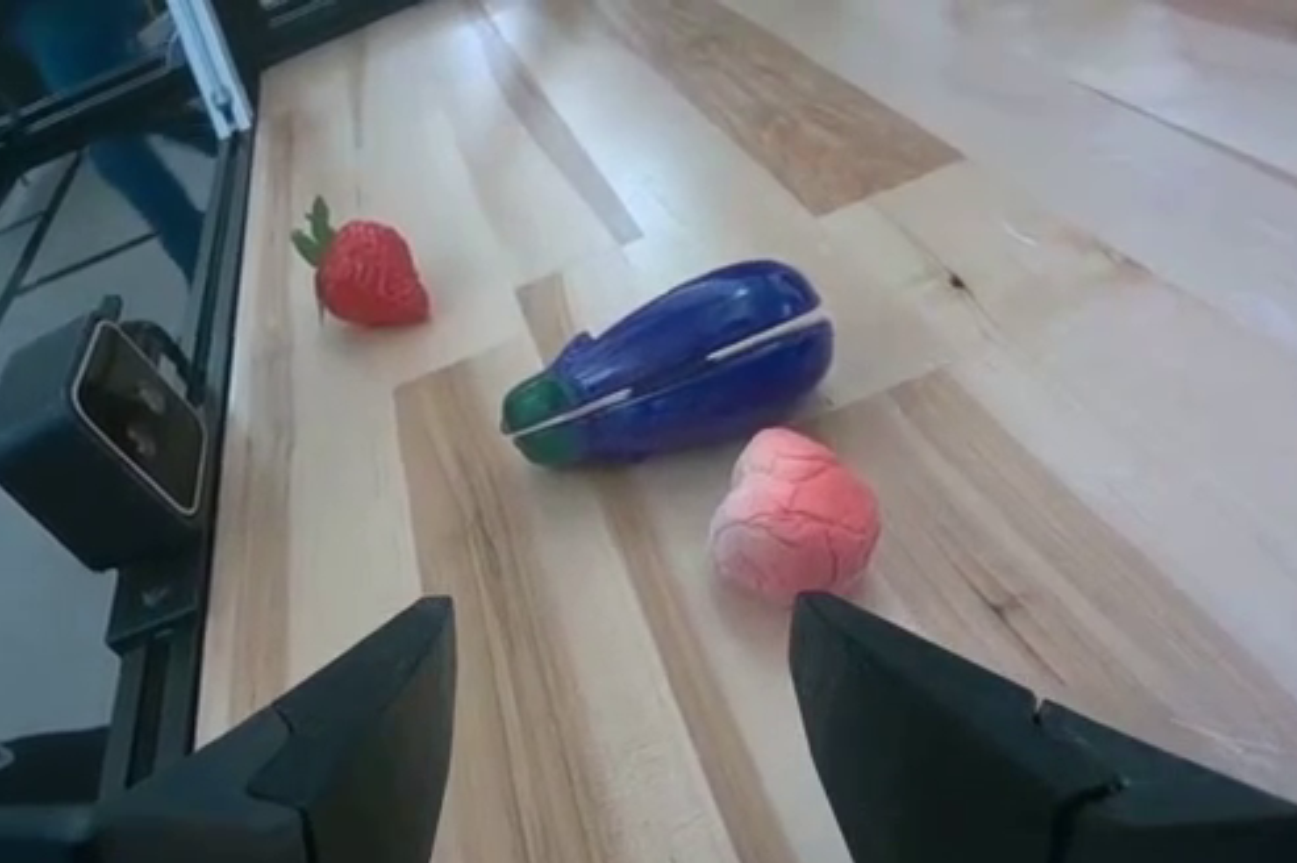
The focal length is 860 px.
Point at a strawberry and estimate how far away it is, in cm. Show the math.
Pixel: (369, 288)
Edge pixels: (318, 281), (407, 243)
Span in the image = sqrt((407 - 318)**2 + (281 - 243)**2) = 97 px
Real span ~ 3.0 cm
Depth = focal length * real span / span in the image = 860 * 3.0 / 97 = 26.6 cm
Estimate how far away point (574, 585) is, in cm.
17.7
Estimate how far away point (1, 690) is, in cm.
145.4
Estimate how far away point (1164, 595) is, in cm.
13.8
